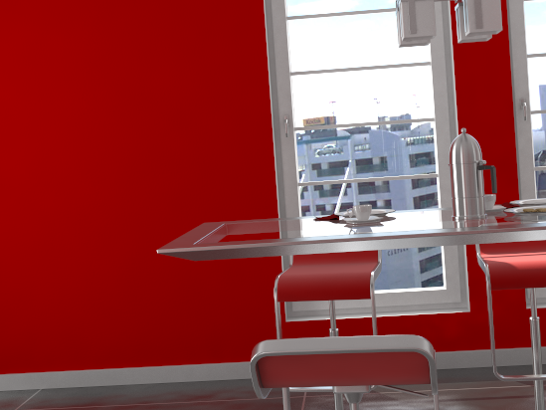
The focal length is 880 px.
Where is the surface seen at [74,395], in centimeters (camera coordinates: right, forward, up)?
(-107, 483, -102)

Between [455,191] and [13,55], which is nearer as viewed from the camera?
[455,191]

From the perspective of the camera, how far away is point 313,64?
4881 millimetres

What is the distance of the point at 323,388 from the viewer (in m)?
3.55

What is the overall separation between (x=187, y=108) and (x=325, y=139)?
79 cm

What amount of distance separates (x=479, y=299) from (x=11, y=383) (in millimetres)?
2639

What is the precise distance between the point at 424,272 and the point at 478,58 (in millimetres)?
1211

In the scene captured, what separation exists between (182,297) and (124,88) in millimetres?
1198

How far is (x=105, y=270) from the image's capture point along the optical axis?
4948 mm

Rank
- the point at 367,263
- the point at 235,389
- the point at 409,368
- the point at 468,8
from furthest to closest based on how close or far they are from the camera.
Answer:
the point at 235,389 → the point at 367,263 → the point at 468,8 → the point at 409,368

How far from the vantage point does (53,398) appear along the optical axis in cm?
480

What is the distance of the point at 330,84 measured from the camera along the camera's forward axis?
488 centimetres

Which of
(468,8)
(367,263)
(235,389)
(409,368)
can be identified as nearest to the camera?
(409,368)

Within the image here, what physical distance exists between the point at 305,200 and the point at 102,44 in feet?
4.66

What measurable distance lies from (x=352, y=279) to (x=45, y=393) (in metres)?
2.23

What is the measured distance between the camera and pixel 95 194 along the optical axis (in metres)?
4.92

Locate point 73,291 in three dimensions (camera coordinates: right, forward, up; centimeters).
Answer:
(-112, 498, -48)

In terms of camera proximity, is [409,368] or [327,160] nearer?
[409,368]

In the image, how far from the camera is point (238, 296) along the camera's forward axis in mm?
4893

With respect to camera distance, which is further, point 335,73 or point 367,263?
point 335,73

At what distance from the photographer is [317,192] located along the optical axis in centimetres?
493

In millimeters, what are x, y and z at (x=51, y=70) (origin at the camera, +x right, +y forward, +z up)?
(-1232, 4890, 750)

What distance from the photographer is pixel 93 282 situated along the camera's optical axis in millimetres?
4957
